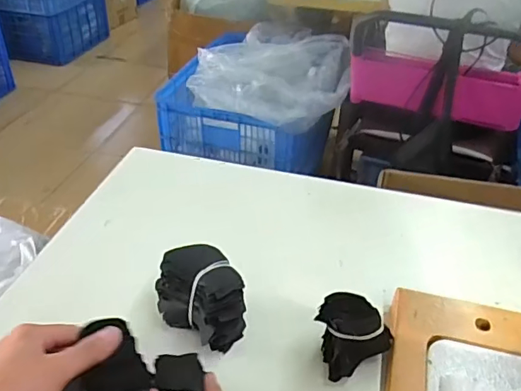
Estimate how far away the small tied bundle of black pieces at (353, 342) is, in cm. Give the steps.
Edge pixels: (325, 296), (362, 361)
Actual size ≈ 7.0 cm
Size in the image = sqrt((362 - 325)^2 + (361 - 296)^2) = 75 px
Focal length ≈ 500 px
Distance = focal length * actual size / size in the image = 500 * 7.0 / 75 = 46.7 cm
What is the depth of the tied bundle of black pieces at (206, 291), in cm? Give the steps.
Edge pixels: (210, 245), (211, 349)
Actual size ≈ 10.3 cm
Size in the image = sqrt((211 - 210)^2 + (349 - 245)^2) = 104 px
Distance = focal length * actual size / size in the image = 500 * 10.3 / 104 = 49.5 cm
